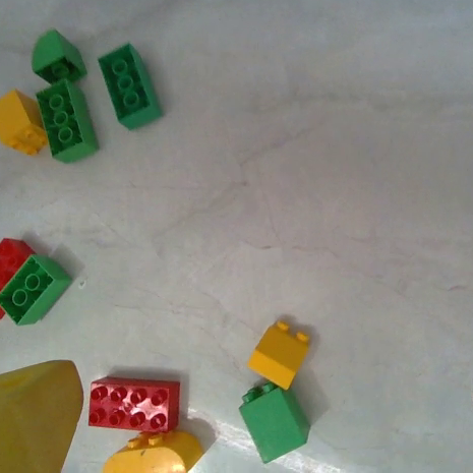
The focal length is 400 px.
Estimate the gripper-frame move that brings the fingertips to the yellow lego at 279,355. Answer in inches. Shift 0.1in to the right, 4.8in down and 5.4in forward.
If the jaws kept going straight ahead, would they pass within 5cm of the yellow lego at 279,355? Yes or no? No.
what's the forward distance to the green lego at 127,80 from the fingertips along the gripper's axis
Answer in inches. About 11.2in.
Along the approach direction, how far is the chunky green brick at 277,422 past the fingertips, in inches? Roughly 4.3in ahead of the tips.
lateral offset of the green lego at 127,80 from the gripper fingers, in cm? Approximately 12.2cm to the left.
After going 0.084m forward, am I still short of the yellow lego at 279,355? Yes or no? Yes.
